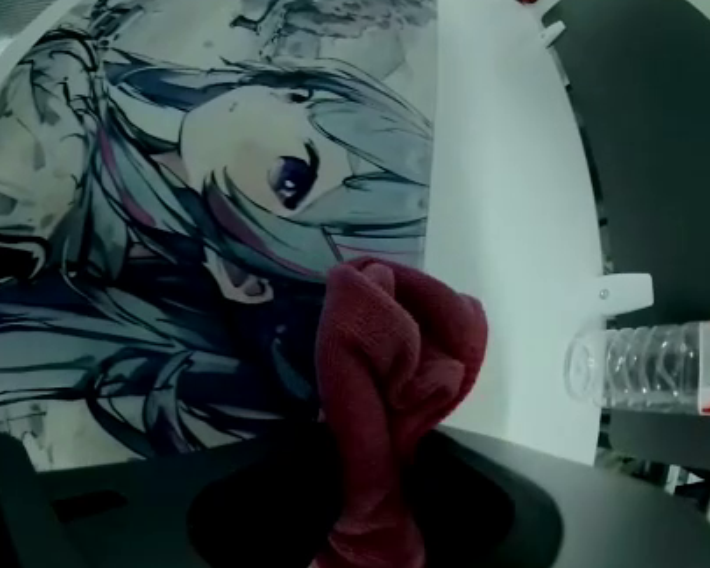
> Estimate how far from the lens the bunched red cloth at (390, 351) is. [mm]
About 85 mm
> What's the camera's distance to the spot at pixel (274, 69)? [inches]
About 5.2 in
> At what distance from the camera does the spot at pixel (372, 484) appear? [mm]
About 81 mm
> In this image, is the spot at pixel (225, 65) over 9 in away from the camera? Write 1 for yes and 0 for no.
0
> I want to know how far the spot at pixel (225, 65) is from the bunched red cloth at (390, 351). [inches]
About 7.0 in
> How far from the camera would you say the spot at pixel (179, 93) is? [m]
About 0.113 m
